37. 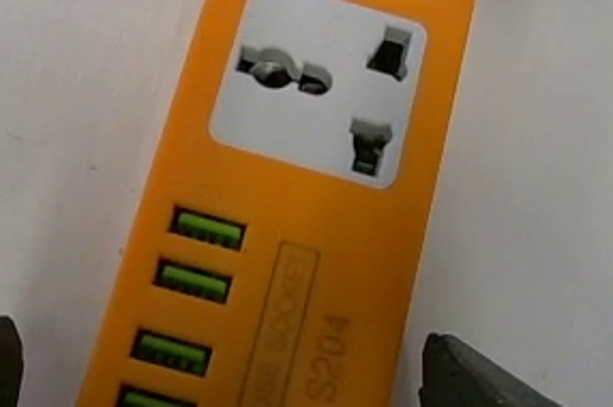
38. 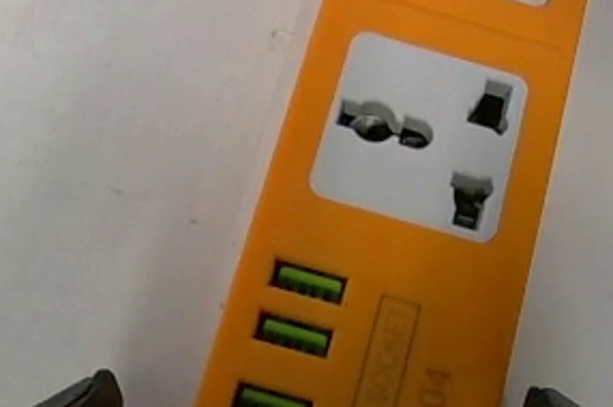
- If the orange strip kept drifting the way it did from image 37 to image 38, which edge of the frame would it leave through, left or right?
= right
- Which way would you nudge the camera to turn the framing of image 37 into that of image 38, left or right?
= left
